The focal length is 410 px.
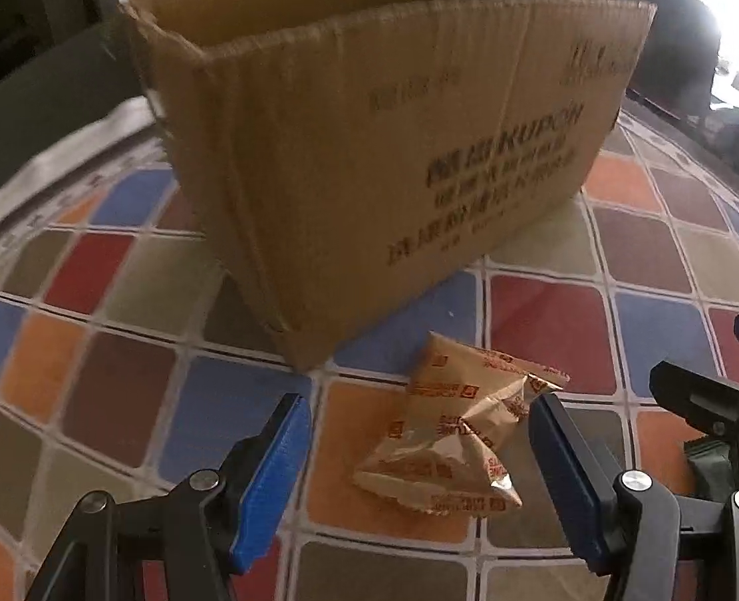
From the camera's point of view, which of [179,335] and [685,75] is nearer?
[179,335]

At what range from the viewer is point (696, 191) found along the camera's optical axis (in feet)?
0.87

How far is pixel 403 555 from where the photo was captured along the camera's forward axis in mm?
142

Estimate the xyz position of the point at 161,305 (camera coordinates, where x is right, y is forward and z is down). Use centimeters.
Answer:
(-12.2, 21.8, 0.3)

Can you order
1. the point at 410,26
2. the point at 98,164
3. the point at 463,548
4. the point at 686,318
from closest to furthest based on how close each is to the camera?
the point at 410,26 → the point at 463,548 → the point at 686,318 → the point at 98,164

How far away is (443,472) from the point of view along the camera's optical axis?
0.458 ft

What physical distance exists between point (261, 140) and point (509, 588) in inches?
7.00

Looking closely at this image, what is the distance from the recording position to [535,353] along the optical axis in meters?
0.19

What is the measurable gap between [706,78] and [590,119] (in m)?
1.22

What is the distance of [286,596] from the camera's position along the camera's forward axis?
0.13 meters

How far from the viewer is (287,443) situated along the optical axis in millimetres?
98

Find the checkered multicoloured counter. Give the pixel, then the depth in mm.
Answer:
(558, 321), 200 mm

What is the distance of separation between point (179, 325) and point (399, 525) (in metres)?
0.15

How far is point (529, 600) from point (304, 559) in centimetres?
9.4

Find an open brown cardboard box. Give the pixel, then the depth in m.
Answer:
(385,122), 0.105 m

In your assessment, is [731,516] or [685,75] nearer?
[731,516]

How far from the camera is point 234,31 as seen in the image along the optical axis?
17.5 centimetres

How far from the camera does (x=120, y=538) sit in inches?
2.46

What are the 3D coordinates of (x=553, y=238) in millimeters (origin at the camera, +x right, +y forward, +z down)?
(114, 234, -39)
